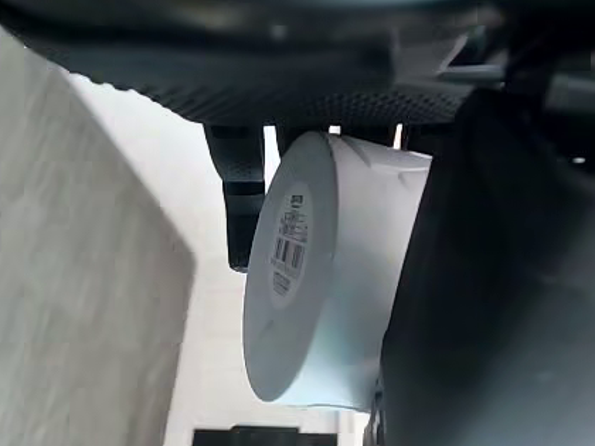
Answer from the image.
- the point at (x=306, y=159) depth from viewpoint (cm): 9.5
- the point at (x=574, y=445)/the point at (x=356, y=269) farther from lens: point at (x=356, y=269)
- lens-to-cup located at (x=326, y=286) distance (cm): 7.4
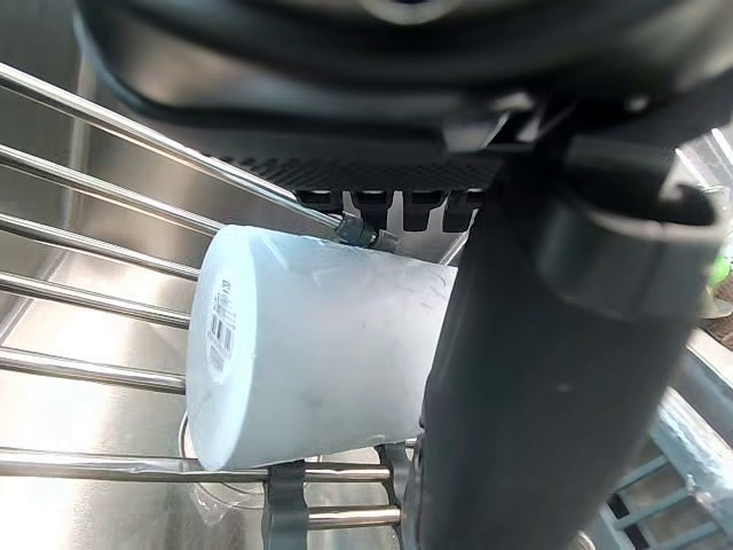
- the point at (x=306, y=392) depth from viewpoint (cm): 8.6
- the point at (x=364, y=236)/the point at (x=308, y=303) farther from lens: point at (x=364, y=236)
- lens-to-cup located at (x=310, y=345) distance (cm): 8.5
